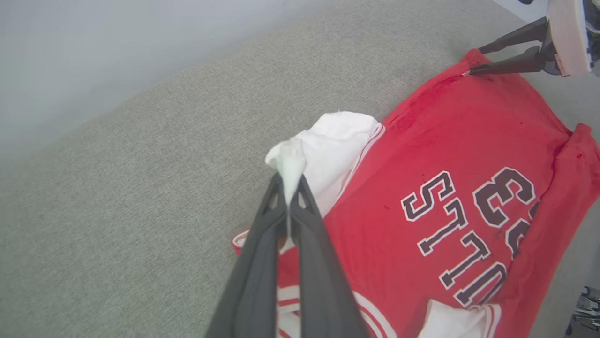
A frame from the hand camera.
Along the camera's viewing axis, the point at [160, 314] is 174 mm out.
The actual distance between the point at [402, 86] and the point at [544, 236] is close to 223 mm.
In this image, the depth of the point at [402, 86] is roughly 293 mm.
